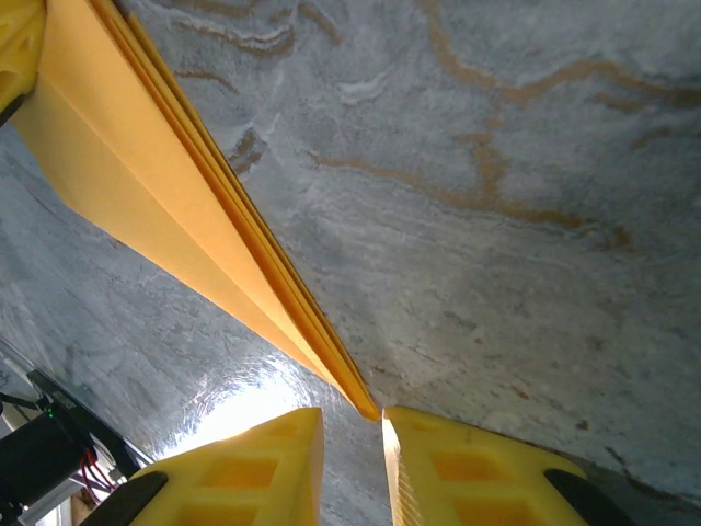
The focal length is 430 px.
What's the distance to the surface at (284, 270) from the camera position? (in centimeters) about 9 centimeters
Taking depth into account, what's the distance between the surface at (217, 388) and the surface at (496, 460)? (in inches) about 4 inches
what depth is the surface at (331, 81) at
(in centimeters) about 6 centimeters
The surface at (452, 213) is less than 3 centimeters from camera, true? no
